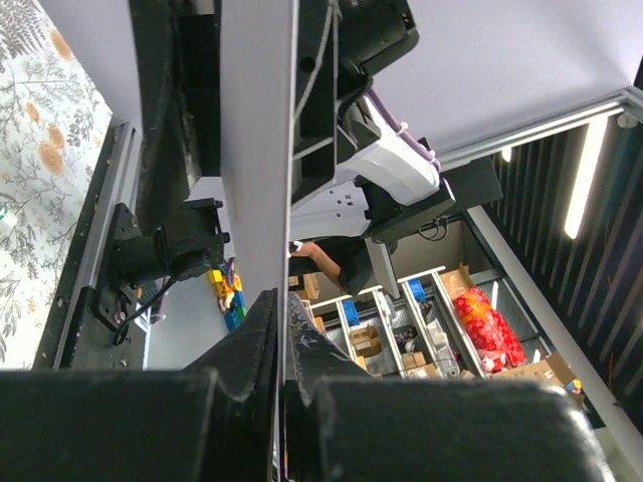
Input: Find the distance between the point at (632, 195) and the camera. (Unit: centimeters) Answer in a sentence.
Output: From where the picture was taken, the point at (632, 195) is about 287.6 centimeters away.
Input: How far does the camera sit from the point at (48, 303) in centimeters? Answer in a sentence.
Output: Judging by eye, the point at (48, 303) is 40.0 centimeters from the camera.
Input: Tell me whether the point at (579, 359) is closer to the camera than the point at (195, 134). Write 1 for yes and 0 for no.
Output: 0
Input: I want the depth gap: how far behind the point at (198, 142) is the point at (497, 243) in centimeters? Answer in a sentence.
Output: Along the optical axis, the point at (497, 243) is offset behind the point at (198, 142) by 451.8 centimeters.
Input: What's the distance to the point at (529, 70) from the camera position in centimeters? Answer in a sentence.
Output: The distance between the camera and the point at (529, 70) comes out to 83.4 centimeters.
